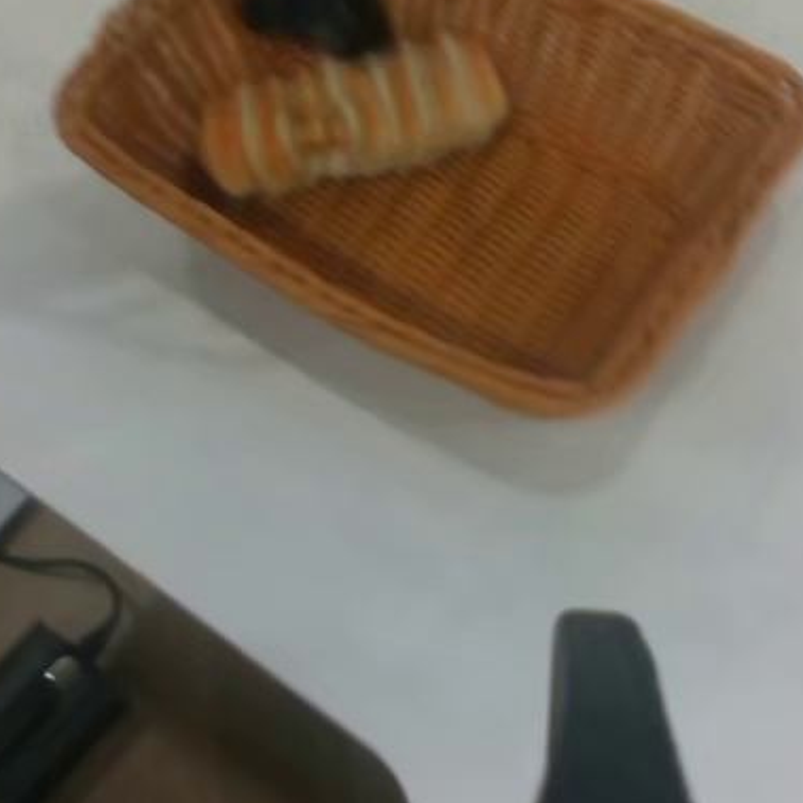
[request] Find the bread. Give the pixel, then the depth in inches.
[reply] (359, 106), 23 in
